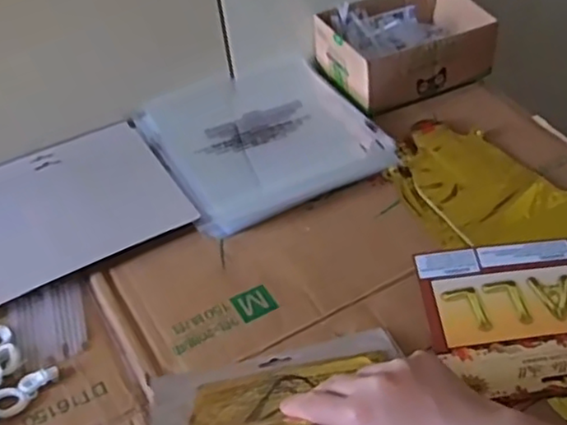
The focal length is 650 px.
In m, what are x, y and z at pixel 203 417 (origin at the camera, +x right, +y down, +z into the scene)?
(-0.054, 0.141, 0.447)

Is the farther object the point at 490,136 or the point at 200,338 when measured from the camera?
the point at 490,136

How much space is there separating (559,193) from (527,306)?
0.151 m

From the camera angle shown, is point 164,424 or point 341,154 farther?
point 341,154

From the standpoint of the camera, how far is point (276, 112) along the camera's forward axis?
778 millimetres

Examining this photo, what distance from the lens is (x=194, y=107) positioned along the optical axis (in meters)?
0.812

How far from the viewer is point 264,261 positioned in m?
0.631

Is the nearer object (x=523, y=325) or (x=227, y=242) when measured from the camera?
(x=523, y=325)

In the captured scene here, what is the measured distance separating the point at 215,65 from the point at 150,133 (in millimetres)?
112

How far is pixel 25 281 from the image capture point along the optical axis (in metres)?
0.628

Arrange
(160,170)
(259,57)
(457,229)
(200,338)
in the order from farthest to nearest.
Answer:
(259,57), (160,170), (457,229), (200,338)

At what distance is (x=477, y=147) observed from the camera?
71.4 cm

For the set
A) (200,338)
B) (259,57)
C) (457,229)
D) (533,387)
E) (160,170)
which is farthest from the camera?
(259,57)

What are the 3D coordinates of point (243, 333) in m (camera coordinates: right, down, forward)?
(-0.034, 0.106, 0.573)

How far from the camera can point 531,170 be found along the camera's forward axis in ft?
2.230

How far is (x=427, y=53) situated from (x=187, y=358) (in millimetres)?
445

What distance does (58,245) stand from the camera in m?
0.661

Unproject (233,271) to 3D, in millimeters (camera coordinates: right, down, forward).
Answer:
(-45, 57, 625)

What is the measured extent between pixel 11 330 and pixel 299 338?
0.246m

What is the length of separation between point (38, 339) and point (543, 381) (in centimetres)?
43.1

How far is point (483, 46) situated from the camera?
78.5 centimetres

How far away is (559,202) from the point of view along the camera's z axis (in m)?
0.642

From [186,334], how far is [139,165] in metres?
0.221
